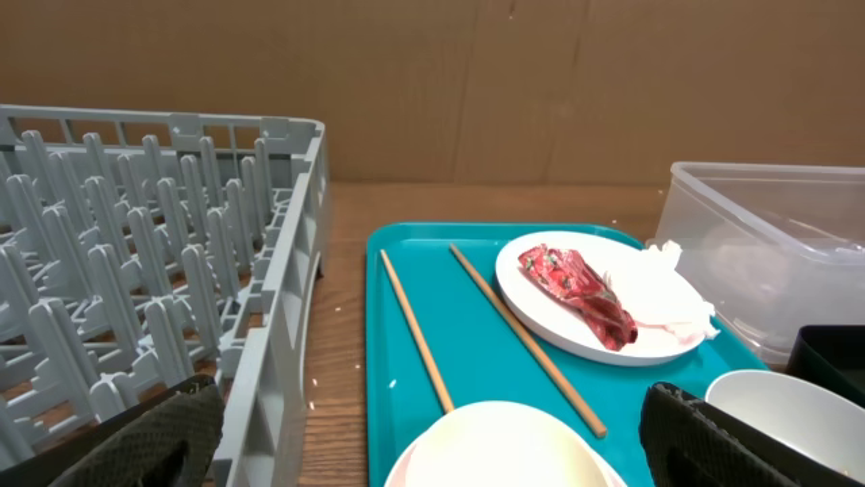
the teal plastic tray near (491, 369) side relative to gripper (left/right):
Right
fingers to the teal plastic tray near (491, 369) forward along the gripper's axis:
7.1 in
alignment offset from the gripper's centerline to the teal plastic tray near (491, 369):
1.7 in right, 6.1 in down
